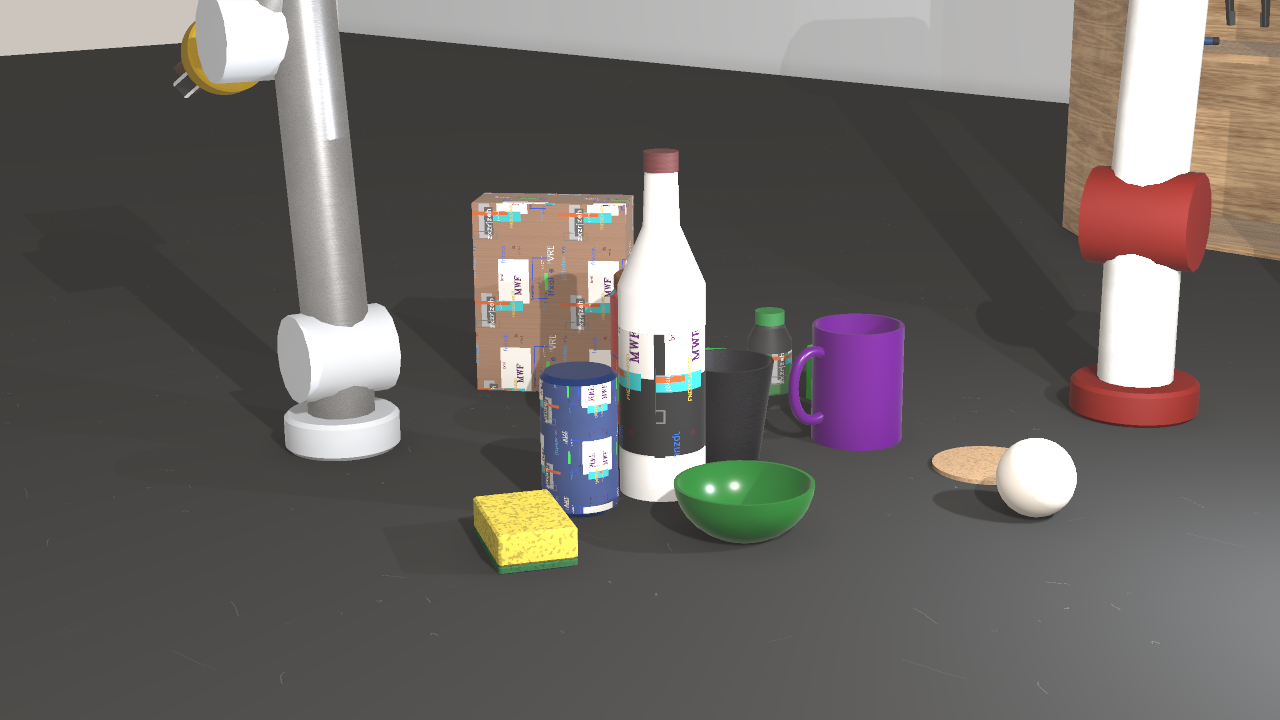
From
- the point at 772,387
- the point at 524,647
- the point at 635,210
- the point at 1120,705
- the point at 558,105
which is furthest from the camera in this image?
the point at 558,105

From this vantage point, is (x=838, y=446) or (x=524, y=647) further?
(x=838, y=446)

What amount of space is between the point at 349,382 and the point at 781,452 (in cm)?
41.1

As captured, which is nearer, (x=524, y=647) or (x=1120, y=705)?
(x=1120, y=705)

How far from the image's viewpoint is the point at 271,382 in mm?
1960

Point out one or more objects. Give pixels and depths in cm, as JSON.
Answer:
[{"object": "can", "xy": [580, 437], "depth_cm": 151.4}, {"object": "bottle", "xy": [660, 344], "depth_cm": 153.7}]

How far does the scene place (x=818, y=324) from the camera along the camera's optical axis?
5.710 ft

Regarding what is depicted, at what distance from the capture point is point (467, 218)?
9.527 ft

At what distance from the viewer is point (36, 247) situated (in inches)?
106.32

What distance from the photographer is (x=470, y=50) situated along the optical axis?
5.784m

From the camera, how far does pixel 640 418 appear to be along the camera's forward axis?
155.9cm

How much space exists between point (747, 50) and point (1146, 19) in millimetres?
3376

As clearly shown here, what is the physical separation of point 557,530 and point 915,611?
0.285 m

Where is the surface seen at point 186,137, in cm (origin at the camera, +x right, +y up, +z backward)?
(-96.7, 47.5, -385.7)

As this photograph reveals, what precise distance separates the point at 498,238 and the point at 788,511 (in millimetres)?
565

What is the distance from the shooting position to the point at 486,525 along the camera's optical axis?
56.85 inches

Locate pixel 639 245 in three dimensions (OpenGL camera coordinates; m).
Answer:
(0.000, 0.098, -1.542)

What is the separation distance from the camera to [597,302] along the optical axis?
1.881 m
